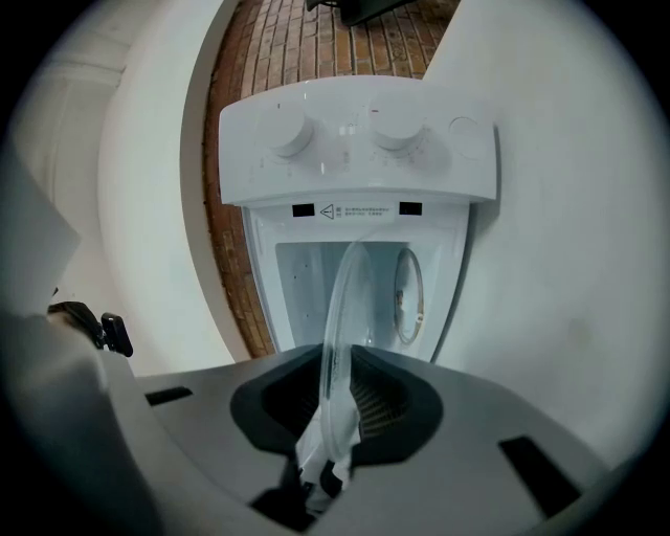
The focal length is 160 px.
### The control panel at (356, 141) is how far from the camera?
10 cm

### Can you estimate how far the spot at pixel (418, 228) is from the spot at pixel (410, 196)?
3 cm

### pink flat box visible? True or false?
false

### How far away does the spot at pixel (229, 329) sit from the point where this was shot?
63 cm

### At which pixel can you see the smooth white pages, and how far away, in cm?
no smooth white pages visible

